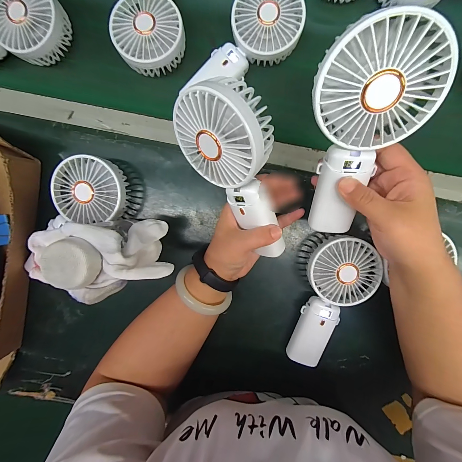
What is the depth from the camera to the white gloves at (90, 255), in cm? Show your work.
Opposite edges: (25, 262), (174, 266)
Real span across the view ≈ 14.4 cm
Span in the image = sqrt((174 - 25)^2 + (266 - 262)^2) = 149 px
Focal length ≈ 250 px
Depth = focal length * real span / span in the image = 250 * 14.4 / 149 = 24.2 cm
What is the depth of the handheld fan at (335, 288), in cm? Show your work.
Opposite edges: (330, 234), (314, 367)
Real span across the view ≈ 17.9 cm
Span in the image = sqrt((330 - 314)^2 + (367 - 234)^2) = 134 px
Depth = focal length * real span / span in the image = 250 * 17.9 / 134 = 33.4 cm
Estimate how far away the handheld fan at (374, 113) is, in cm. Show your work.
Opposite edges: (451, 27), (308, 221)
Real span across the view ≈ 21.3 cm
Span in the image = sqrt((451 - 308)^2 + (221 - 27)^2) = 241 px
Depth = focal length * real span / span in the image = 250 * 21.3 / 241 = 22.1 cm
